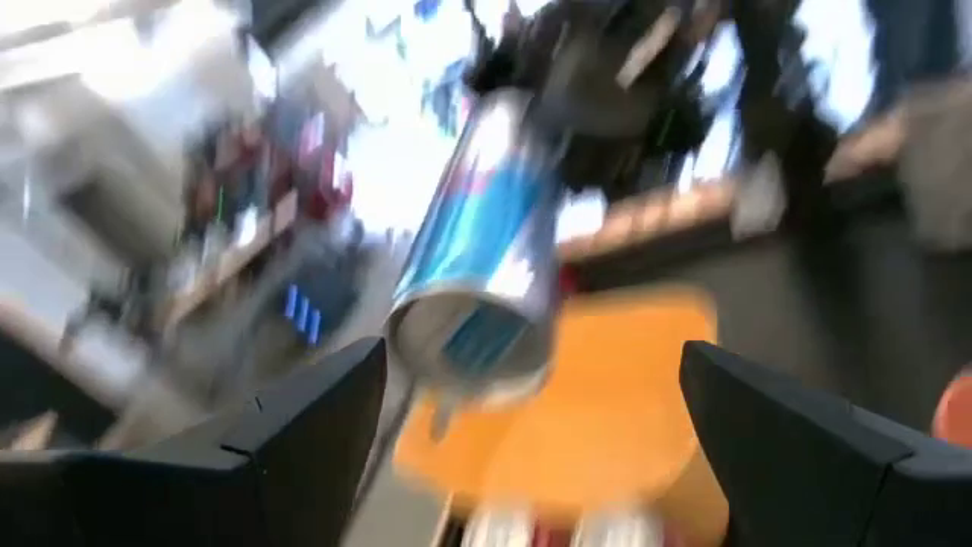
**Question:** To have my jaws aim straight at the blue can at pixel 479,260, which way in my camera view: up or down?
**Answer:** up

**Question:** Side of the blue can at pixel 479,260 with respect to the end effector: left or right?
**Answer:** left

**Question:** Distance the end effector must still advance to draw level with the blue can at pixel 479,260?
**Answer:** 0.040 meters

